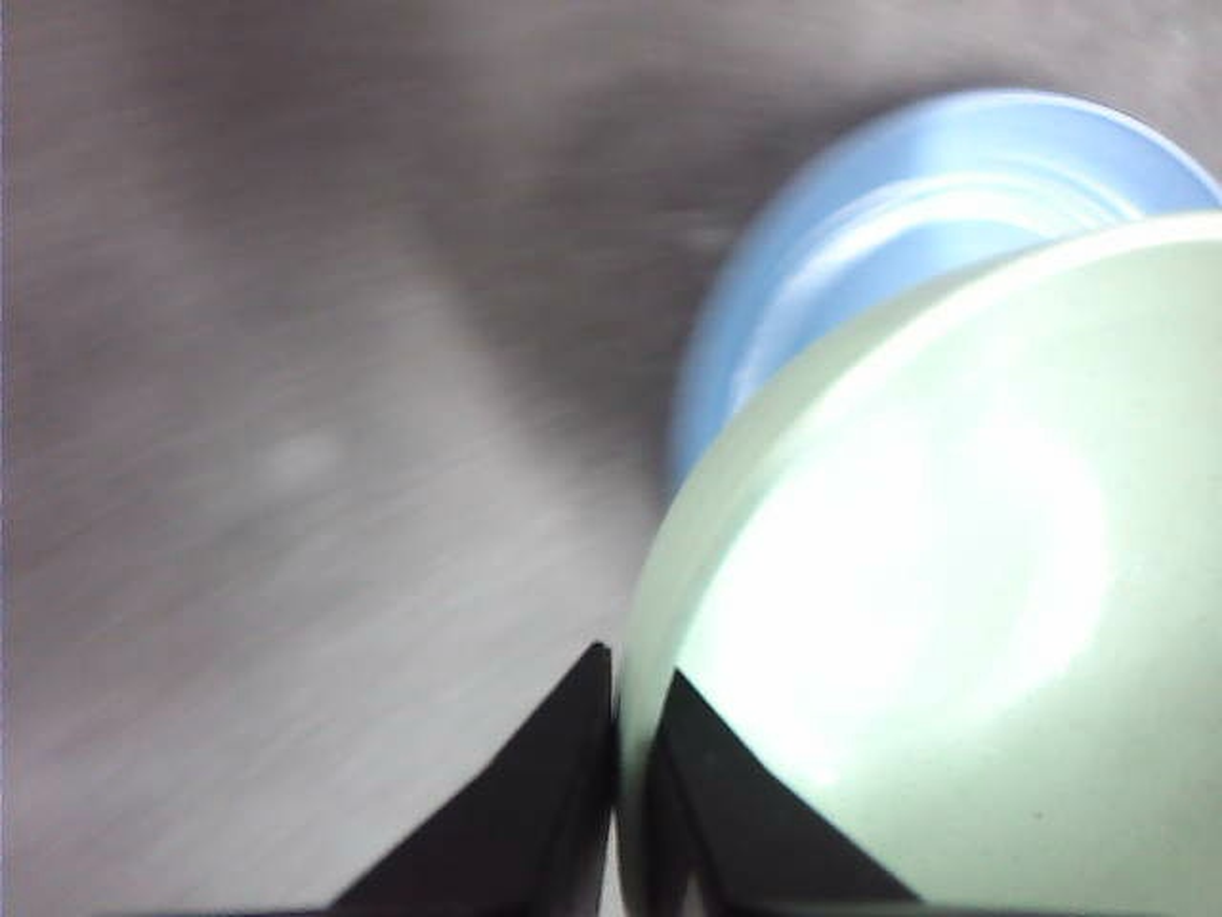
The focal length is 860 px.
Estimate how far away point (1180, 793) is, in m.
0.152
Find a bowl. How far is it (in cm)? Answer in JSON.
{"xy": [955, 595], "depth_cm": 15.3}
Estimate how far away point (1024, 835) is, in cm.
15.5
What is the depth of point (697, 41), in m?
0.239
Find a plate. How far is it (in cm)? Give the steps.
Position in the image: (898, 230)
Edges: (690, 348), (1133, 120)
Size in the image = √((1133 − 690)² + (348 − 120)²) = 498 px
Real size ≈ 14.1 cm
Depth = focal length × real size ÷ size in the image = 860 × 14.1 ÷ 498 = 24.3 cm
